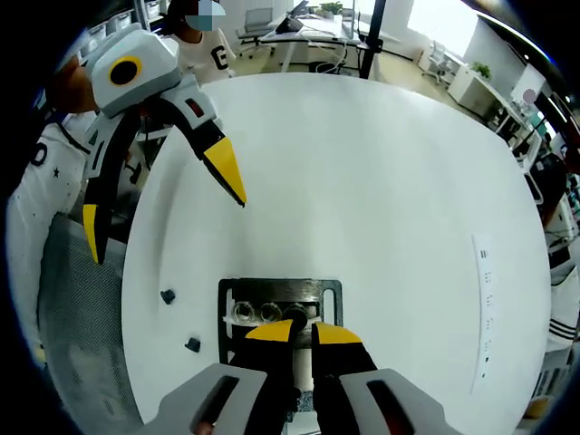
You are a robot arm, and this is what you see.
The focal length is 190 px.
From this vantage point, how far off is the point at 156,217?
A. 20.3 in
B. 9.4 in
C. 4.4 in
B. 9.4 in
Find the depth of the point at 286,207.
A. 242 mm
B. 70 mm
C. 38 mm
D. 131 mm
A. 242 mm
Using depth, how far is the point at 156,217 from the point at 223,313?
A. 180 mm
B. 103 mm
A. 180 mm
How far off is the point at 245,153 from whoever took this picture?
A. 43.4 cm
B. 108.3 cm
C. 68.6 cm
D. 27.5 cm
D. 27.5 cm
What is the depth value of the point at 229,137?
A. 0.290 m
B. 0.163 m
A. 0.290 m
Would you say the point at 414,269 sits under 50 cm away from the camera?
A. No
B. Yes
B. Yes
